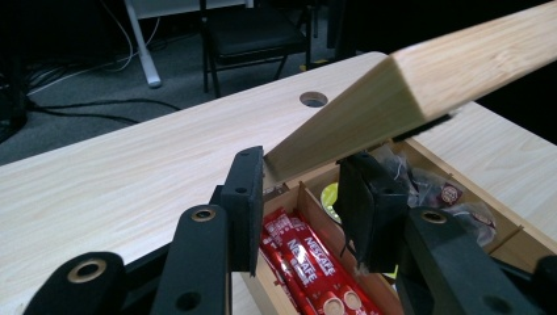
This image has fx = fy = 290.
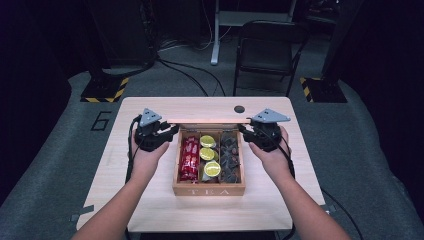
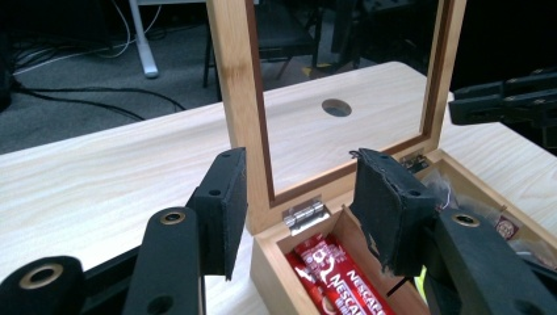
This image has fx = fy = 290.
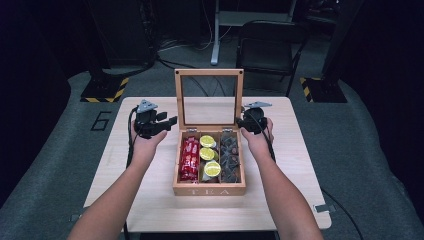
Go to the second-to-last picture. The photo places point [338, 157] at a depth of 0.24 metres.
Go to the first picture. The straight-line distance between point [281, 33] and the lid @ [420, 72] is 1.25 metres.
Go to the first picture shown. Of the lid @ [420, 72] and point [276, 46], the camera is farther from point [276, 46].
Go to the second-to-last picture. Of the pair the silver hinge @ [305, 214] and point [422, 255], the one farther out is the silver hinge @ [305, 214].
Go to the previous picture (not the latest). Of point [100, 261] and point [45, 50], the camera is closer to point [100, 261].
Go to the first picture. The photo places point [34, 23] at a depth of 1.45 metres.
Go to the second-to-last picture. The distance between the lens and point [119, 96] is 1.44 metres.
